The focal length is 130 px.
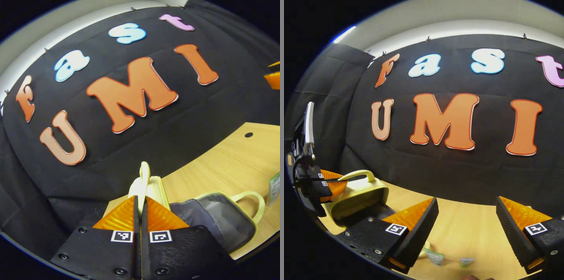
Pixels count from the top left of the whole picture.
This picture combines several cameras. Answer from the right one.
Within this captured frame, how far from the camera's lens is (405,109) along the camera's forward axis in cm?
74.6

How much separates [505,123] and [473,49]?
1.812ft

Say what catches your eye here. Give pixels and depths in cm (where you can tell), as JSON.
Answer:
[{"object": "table", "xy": [464, 233], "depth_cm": 36.2}, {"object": "lid", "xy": [357, 196]}, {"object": "tubes", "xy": [436, 256]}]

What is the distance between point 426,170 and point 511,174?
0.466m

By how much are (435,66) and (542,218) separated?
2.760 ft

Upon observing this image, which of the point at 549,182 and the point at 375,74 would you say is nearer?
the point at 549,182

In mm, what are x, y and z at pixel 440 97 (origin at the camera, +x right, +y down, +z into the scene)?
(74, -254, 632)

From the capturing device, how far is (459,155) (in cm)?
60.3

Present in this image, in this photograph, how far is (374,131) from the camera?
0.916 metres

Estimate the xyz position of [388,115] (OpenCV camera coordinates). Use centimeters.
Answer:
(-25.6, -18.3, 82.2)

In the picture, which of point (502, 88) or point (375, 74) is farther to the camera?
point (375, 74)

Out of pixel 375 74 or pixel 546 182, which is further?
pixel 375 74

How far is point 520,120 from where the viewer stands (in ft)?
1.440

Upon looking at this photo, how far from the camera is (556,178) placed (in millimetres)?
337

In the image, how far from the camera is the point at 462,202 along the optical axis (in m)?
0.629

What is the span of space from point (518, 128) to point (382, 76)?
3.532 ft

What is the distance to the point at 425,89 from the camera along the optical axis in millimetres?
680

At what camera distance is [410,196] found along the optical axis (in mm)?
721
